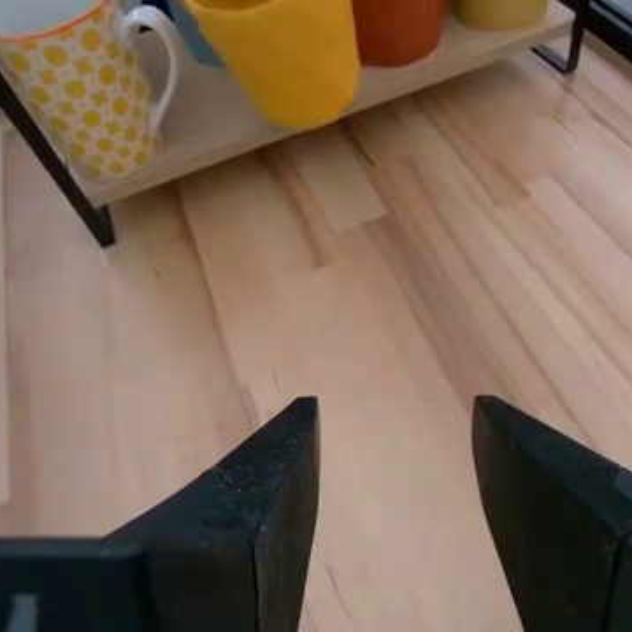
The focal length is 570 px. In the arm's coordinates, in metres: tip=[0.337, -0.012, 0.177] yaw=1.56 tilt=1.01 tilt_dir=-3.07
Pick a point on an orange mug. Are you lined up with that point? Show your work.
Orange mug: at (395, 27)
Spot straight below the gripper: (426, 611)
Error right in the picture ≈ 0.010 m (measured parallel to the ground, though from here the point appears left of the landing spot)
Error up in the picture ≈ 0.360 m
Picture right, in the arm's axes = (cos(yaw), sin(yaw)) = (cos(1.56), sin(1.56)) = (0.011, 1.000)
Picture up, in the arm's axes = (-sin(yaw), cos(yaw)) = (-1.000, 0.011)
Move = error right × picture right + error up × picture up = 0.010 × (0.011, 1.000) + 0.360 × (-1.000, 0.011) = (-0.360, 0.014) m
Target = tip + move = (0.337, -0.012) + (-0.360, 0.014) = (-0.023, 0.002) m
Distance to move = √((-0.360)² + 0.014²) = 0.360 m
Lined up (within 0.02 m)? 0.360 ≥ 0.02, so no
